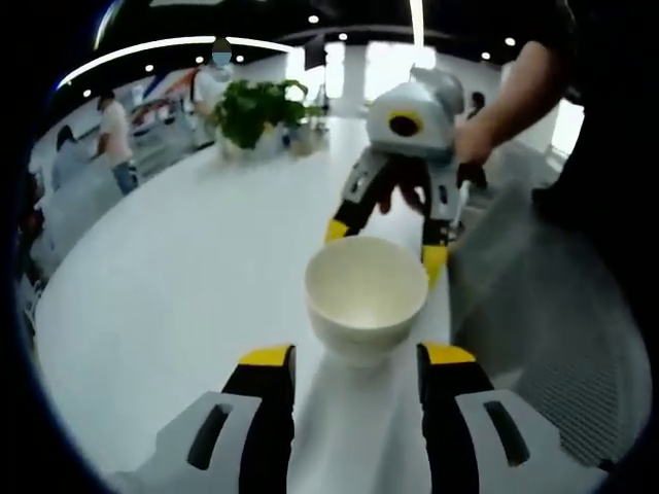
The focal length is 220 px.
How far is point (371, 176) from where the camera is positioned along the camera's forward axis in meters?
0.201

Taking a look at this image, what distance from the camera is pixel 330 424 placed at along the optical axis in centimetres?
14.9

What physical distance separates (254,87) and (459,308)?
814 mm

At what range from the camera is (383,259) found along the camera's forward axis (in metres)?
0.151

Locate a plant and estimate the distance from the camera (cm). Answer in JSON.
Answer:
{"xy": [257, 108], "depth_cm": 51.2}

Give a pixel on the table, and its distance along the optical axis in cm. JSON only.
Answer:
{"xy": [196, 278], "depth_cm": 26.6}

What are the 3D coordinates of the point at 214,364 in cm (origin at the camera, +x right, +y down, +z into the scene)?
(-14.5, 12.0, 17.8)

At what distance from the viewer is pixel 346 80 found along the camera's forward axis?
159.19 inches

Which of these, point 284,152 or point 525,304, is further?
point 284,152

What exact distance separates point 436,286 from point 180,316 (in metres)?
0.345

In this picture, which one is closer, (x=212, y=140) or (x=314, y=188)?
(x=314, y=188)

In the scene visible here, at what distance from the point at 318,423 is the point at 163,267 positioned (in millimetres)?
347

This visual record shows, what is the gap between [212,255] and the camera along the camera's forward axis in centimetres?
30.5

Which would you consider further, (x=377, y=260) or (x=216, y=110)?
(x=216, y=110)

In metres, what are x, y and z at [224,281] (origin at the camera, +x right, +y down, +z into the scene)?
(-0.175, 0.040, 0.267)

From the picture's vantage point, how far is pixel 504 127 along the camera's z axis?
0.640 feet

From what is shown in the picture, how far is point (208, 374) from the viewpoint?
16.8 centimetres

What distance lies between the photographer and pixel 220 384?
0.535 ft

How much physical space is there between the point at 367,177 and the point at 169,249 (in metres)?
0.382
